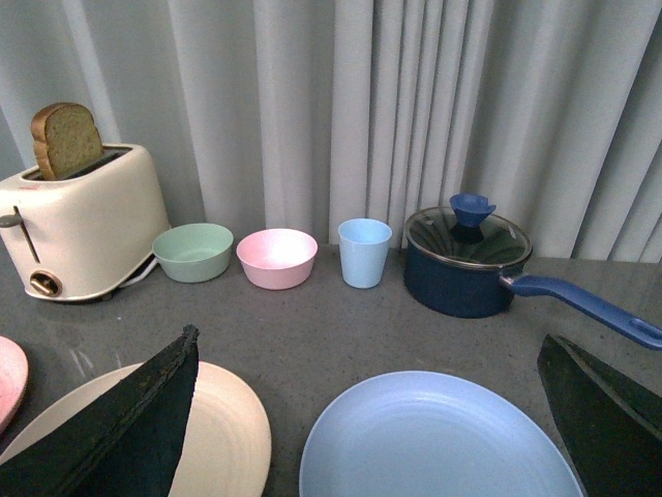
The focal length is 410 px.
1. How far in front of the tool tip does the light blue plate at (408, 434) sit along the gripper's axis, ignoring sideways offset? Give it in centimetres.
That'd be 17.3 centimetres.
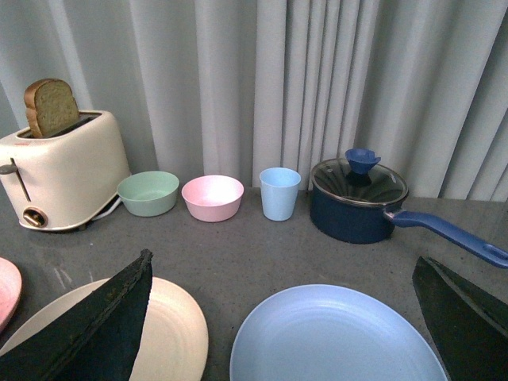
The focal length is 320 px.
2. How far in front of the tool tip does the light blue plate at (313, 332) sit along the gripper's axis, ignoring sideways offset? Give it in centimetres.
That'd be 17.3 centimetres.
